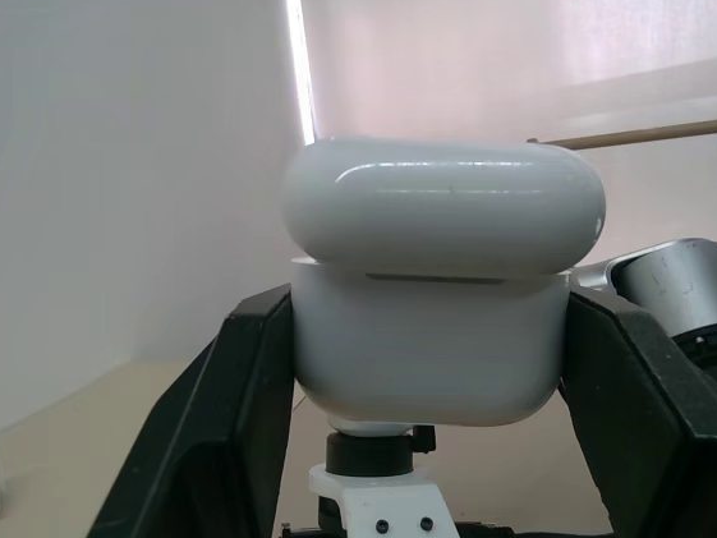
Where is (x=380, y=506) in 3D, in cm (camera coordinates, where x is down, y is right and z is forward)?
(12.8, 1.2, 26.7)

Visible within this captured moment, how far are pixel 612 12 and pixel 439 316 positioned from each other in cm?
101.1

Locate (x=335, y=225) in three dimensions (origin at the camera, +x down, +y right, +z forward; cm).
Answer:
(-0.6, -0.3, 7.4)

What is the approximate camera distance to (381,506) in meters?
0.267

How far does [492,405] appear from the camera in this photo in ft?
0.287

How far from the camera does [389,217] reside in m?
0.073

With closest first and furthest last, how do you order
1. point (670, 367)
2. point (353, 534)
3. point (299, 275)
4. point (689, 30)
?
1. point (670, 367)
2. point (299, 275)
3. point (353, 534)
4. point (689, 30)

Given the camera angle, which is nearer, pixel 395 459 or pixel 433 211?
pixel 433 211

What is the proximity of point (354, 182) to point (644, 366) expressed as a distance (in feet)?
0.155

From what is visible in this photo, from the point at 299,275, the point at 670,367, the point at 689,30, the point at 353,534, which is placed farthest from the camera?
the point at 689,30

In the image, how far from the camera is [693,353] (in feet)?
0.847

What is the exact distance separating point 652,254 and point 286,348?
26.4 cm

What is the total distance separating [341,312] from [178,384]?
0.097ft

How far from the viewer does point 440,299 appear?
86 mm

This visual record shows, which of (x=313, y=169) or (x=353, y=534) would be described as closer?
(x=313, y=169)

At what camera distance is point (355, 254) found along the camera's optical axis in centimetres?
7.7

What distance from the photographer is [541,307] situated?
8.5cm

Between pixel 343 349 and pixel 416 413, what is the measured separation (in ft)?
0.057

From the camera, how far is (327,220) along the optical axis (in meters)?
0.074

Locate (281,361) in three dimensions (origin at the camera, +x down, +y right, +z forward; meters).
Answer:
(0.015, -0.013, 0.084)

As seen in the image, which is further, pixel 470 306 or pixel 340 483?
pixel 340 483

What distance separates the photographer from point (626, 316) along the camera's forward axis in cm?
7.6
